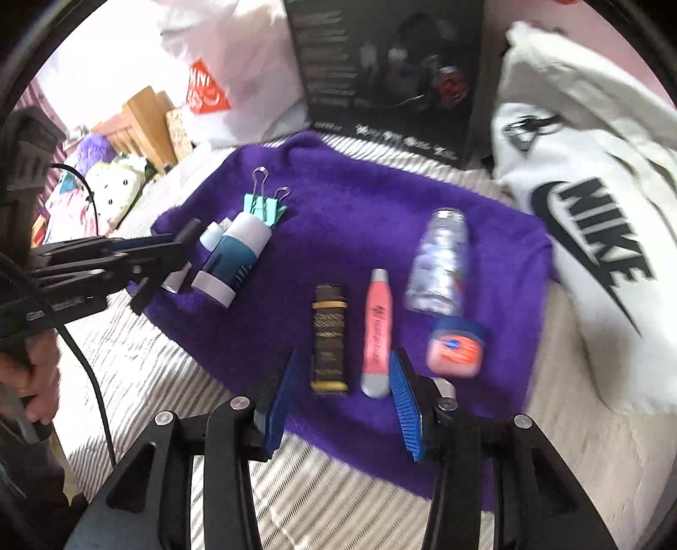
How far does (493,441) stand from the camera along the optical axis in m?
0.06

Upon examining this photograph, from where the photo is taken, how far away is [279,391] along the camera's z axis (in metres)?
0.08

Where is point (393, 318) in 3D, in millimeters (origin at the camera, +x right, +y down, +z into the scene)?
(34, 21, 180)

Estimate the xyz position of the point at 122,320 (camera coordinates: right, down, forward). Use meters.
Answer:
(-0.255, 0.037, 0.216)

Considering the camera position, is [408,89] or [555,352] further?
[408,89]

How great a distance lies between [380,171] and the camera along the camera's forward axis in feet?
0.69

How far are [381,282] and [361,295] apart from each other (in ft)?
0.06

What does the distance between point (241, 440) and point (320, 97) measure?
0.34m

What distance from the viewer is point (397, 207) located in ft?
0.72

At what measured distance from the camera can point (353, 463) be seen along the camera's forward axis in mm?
123

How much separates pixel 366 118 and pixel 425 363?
0.885 ft

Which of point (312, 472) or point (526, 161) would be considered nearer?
point (312, 472)

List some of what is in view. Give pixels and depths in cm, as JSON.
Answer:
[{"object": "dark tube", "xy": [330, 339], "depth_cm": 16.8}]

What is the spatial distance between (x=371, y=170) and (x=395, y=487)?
0.25 m

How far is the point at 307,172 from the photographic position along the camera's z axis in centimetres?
24.4

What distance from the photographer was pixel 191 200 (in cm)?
23.2

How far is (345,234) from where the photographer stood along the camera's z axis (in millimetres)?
219

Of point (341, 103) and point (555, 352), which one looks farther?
point (341, 103)
